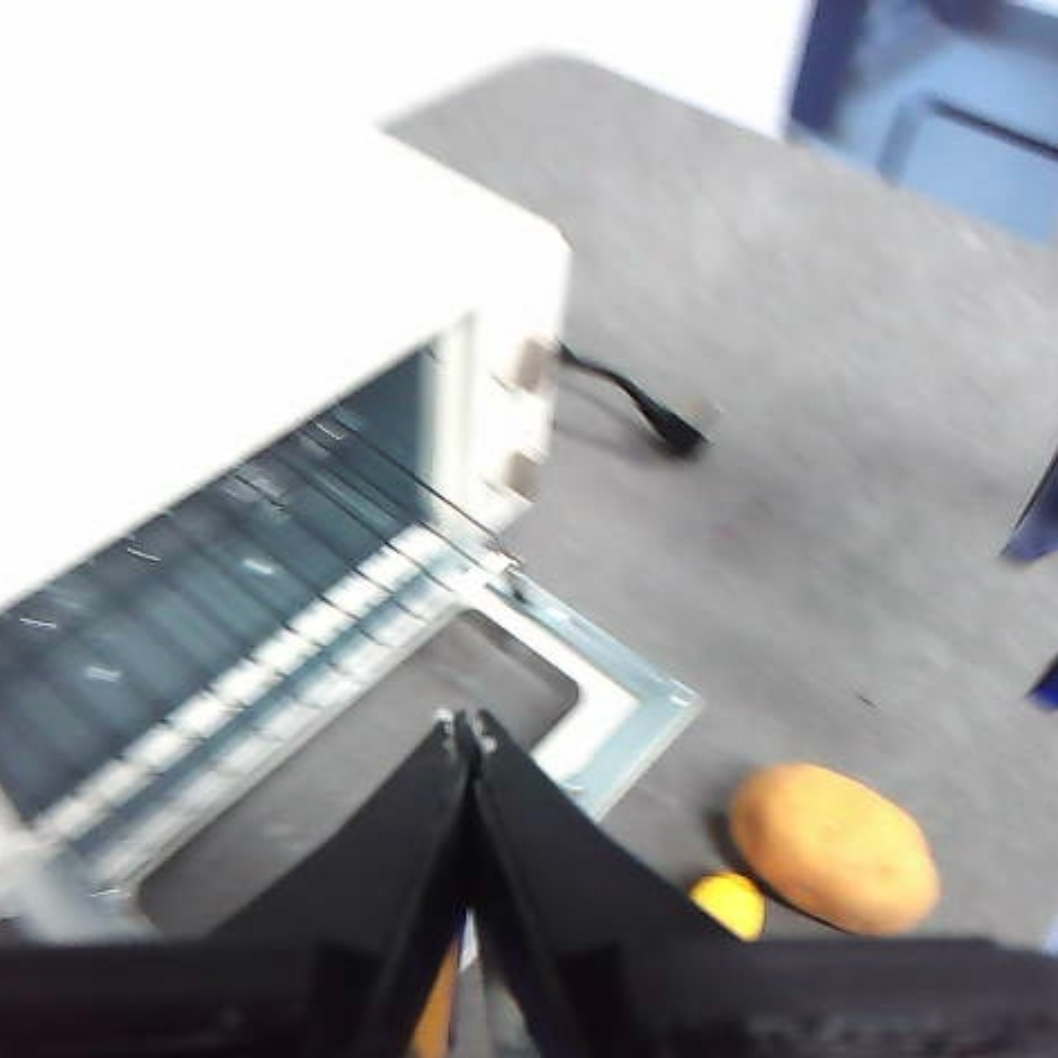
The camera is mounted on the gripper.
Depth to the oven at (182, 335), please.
0.430 metres
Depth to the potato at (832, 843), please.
0.453 metres
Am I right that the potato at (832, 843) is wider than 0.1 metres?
nope
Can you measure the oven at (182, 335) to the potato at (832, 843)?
0.359 metres
